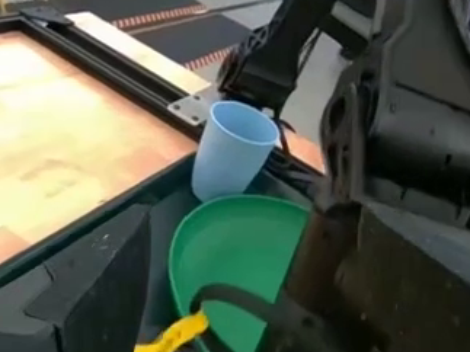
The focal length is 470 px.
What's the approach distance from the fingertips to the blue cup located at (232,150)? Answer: Measured along the approach axis, the fingertips are short of the blue cup located at (232,150) by 36.3 cm.
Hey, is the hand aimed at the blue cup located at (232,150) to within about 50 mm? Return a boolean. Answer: False
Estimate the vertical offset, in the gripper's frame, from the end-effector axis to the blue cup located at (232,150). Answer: The up/down offset of the blue cup located at (232,150) from the tool axis, in gripper coordinates, is 11.1 cm down.
